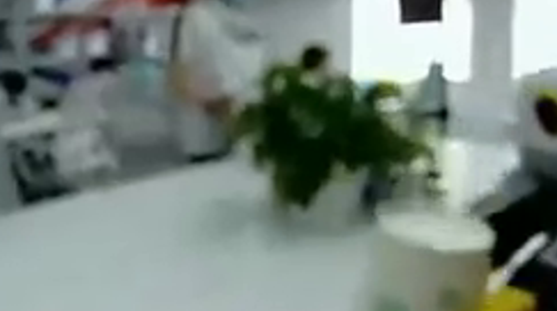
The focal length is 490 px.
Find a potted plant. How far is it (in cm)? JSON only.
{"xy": [326, 138], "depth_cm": 81.1}
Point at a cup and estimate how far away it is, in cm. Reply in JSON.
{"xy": [429, 270], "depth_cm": 18.6}
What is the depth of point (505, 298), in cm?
18.9
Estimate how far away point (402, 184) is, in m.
0.830
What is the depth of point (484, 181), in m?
1.255
